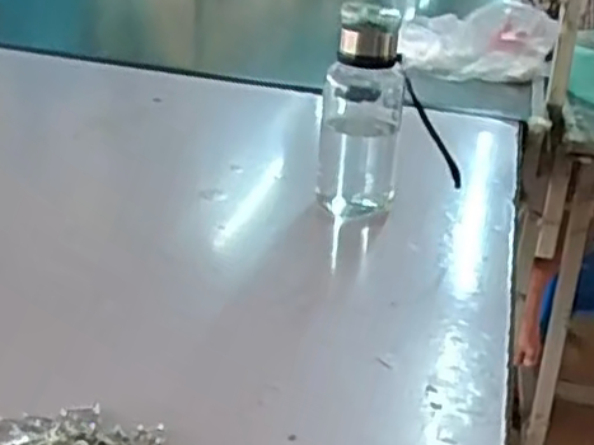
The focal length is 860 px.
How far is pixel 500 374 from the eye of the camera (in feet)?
2.208

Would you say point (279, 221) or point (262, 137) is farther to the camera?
point (262, 137)

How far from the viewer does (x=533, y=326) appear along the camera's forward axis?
2.001 metres

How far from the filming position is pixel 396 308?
0.773 meters

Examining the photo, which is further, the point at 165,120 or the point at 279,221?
the point at 165,120

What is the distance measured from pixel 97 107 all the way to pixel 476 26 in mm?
710

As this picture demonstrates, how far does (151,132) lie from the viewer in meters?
1.598

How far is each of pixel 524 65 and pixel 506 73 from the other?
47 mm

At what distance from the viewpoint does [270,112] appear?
151.8 centimetres

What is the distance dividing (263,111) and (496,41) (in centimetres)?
50.4

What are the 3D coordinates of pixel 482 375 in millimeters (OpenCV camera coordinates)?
(147, 122, 673)

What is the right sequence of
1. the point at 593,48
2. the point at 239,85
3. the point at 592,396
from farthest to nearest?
the point at 592,396
the point at 593,48
the point at 239,85

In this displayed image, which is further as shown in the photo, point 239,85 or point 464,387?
point 239,85

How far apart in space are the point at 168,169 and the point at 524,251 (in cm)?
68.1

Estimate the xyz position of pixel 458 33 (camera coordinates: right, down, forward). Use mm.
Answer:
(310, -363, 1641)

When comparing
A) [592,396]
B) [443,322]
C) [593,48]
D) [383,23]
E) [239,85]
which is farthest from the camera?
[592,396]

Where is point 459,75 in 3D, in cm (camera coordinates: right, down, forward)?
(32.1, -29.0, 168.3)

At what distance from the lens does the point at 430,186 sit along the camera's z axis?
3.291 ft

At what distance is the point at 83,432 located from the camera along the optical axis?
56.6cm

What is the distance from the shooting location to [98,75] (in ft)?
5.045

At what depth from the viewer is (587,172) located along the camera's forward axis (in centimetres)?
158.8

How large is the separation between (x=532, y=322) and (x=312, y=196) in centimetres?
116.1

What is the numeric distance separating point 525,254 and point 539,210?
0.101m
